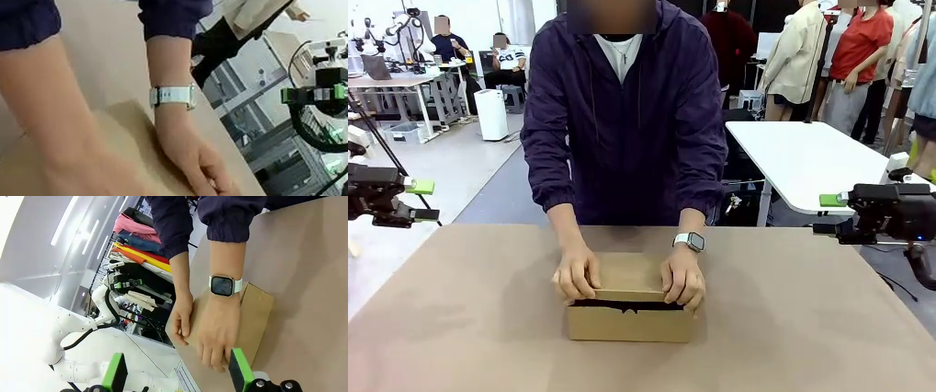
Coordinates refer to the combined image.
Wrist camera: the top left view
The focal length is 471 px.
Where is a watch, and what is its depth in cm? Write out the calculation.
Position in the image: (170, 96)
Edge pixels: (150, 96), (194, 96)
Size in pixels = 194 - 150 = 44 px
Real size ≈ 6.1 cm
Depth = focal length · real size / size in pixels = 471 · 6.1 / 44 = 65.3 cm
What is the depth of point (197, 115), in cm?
102.4
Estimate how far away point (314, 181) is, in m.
2.536
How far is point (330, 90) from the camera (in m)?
0.826
